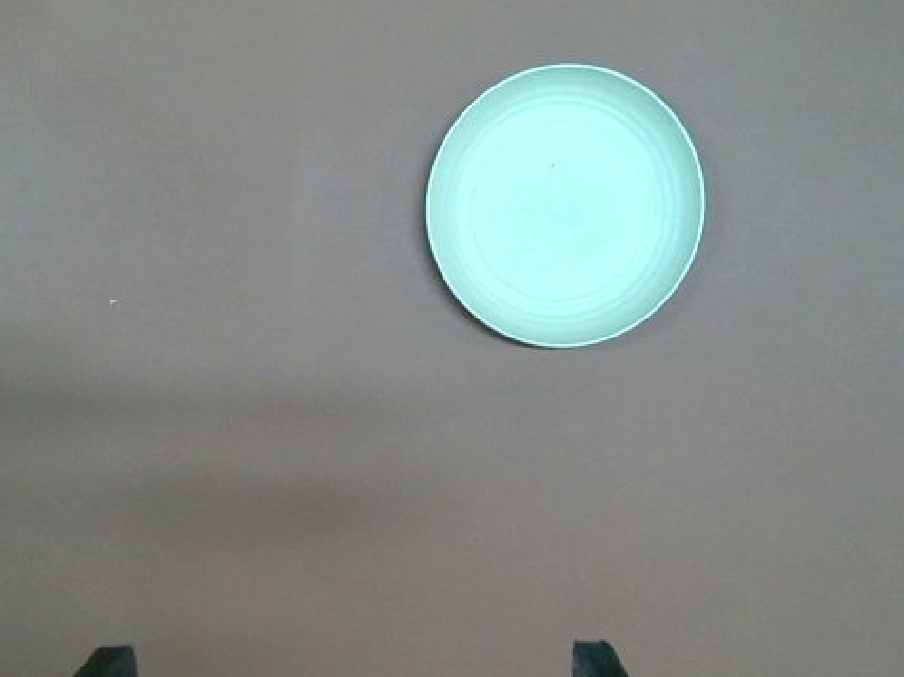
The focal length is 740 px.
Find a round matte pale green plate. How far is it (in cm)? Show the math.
Position in the image: (566, 181)
Endpoints: (565, 65), (565, 347)
Apparent span = 347 - 65 = 282 px
Real span ≈ 22.3 cm
Depth = focal length * real span / apparent span = 740 * 22.3 / 282 = 58.5 cm
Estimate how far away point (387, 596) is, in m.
0.657
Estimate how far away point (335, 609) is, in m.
0.660
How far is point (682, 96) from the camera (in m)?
0.597
